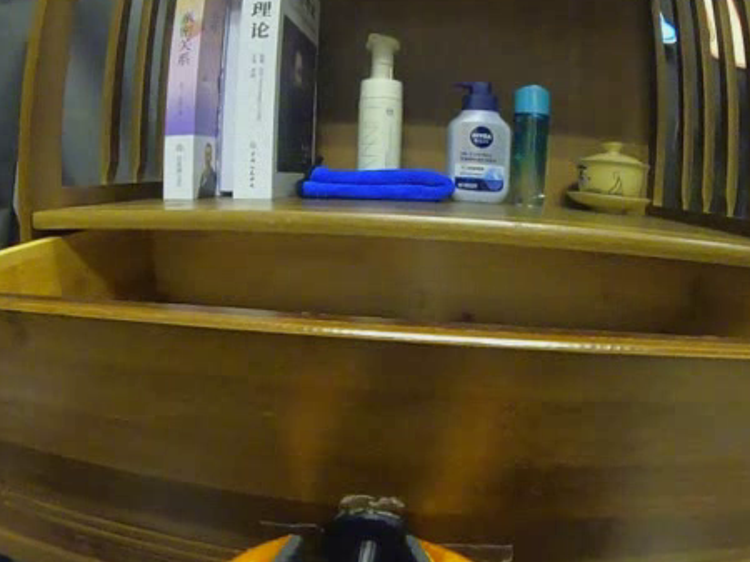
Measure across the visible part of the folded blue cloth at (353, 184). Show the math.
Real size ≈ 13.8 cm
Edge pixels: (299, 183), (454, 186)
Size in pixels = sqrt((454 - 299)^2 + (186 - 183)^2) = 155 px
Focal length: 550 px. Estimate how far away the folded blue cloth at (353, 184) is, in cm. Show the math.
Distance from the camera = focal length * real size / size in pixels = 550 * 13.8 / 155 = 49.0 cm
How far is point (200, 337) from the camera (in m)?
0.14
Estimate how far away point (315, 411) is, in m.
0.14
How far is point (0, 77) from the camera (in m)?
0.69
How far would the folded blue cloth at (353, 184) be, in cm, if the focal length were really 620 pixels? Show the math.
Distance from the camera = focal length * real size / size in pixels = 620 * 13.8 / 155 = 55.2 cm
